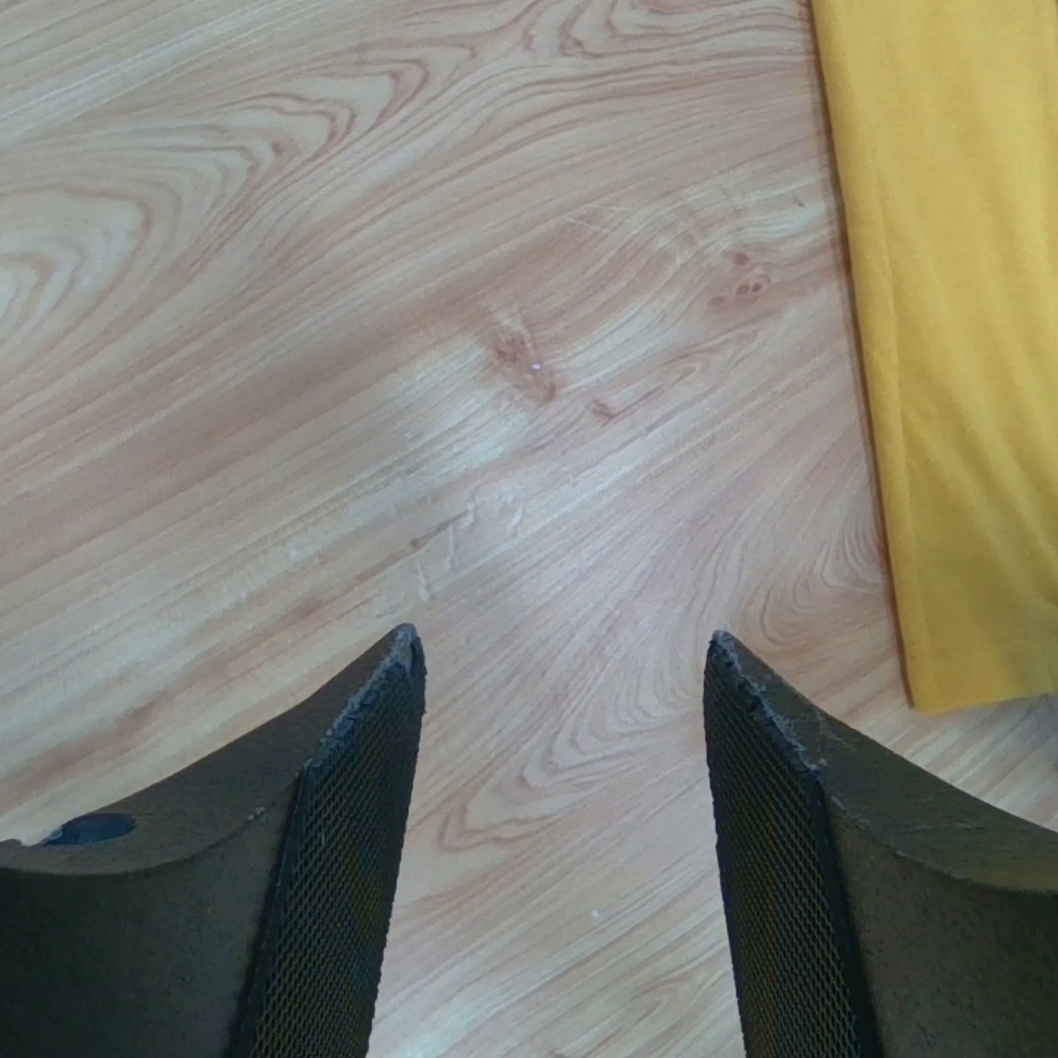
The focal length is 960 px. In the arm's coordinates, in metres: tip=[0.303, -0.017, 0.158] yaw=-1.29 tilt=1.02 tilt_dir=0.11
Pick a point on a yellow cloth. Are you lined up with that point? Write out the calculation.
Yellow cloth: pixel (1045, 122)
Going straight down, the gripper lands at: (427, 654)
Gap right in the picture ≈ 0.242 m
Gap up in the picture ≈ 0.215 m
Picture right, in the arm's axes = (cos(yaw), sin(yaw)) = (cos(-1.29), sin(-1.29)) = (0.277, -0.961)
Picture up, in the arm's axes = (-sin(yaw), cos(yaw)) = (0.961, 0.277)
Move = gap right × picture right + gap up × picture up = 0.242 × (0.277, -0.961) + 0.215 × (0.961, 0.277) = (0.274, -0.173) m
Target = tip + move = (0.303, -0.017) + (0.274, -0.173) = (0.577, -0.190) m
Distance to move = √(0.274² + (-0.173)²) = 0.324 m
Lined up (within 0.02 m)? 0.324 ≥ 0.02, so no
